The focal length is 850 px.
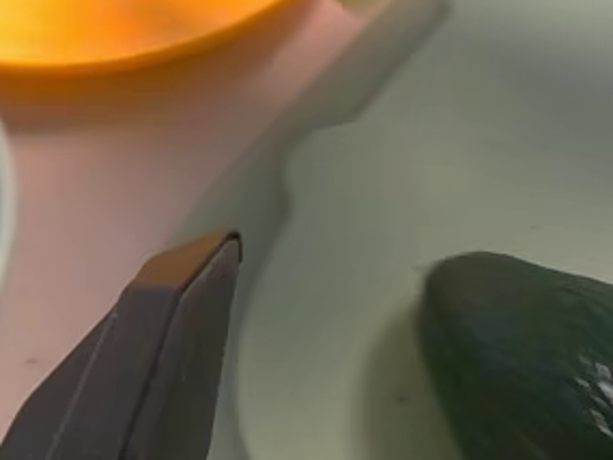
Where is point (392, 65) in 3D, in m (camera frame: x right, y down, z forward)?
(0.031, -0.058, 0.299)

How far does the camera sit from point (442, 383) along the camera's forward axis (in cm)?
20.0

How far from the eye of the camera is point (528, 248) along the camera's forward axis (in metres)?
0.252

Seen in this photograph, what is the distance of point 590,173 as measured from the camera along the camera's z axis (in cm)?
26.6

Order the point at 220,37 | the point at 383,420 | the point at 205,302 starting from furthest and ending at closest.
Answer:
the point at 220,37, the point at 383,420, the point at 205,302

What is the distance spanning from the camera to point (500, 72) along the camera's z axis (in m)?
0.292

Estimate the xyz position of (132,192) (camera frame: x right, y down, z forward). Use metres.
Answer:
(-0.055, -0.012, 0.281)

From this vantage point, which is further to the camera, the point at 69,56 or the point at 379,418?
the point at 69,56

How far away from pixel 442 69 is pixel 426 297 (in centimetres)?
11.4

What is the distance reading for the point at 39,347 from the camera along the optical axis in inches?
9.96

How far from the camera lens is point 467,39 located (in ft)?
0.991

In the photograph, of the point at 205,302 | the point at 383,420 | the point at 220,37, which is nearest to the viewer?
the point at 205,302

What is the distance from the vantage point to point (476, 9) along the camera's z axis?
31.1cm

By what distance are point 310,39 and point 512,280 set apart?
147 millimetres

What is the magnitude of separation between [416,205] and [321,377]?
0.064 m

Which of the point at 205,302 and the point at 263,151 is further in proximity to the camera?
the point at 263,151

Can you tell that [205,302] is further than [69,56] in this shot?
No

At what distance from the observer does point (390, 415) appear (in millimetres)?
226

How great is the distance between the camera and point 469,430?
0.191m

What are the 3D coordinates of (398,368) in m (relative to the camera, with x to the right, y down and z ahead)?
(0.026, 0.038, 0.234)

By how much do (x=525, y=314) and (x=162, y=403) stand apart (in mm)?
115

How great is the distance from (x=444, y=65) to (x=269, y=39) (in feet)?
0.211

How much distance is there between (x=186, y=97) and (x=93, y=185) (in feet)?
0.148
